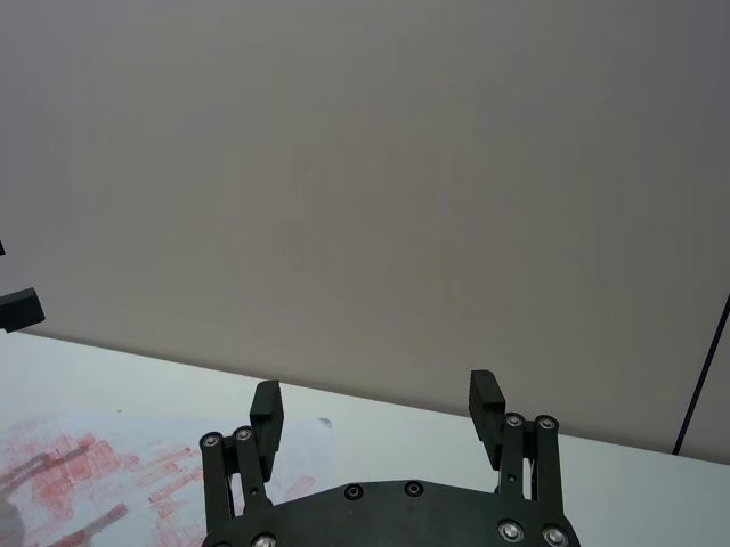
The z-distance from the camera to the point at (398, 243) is 39 centimetres.
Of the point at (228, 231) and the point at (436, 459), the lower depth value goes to the point at (436, 459).
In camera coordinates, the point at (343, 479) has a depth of 37 centimetres.
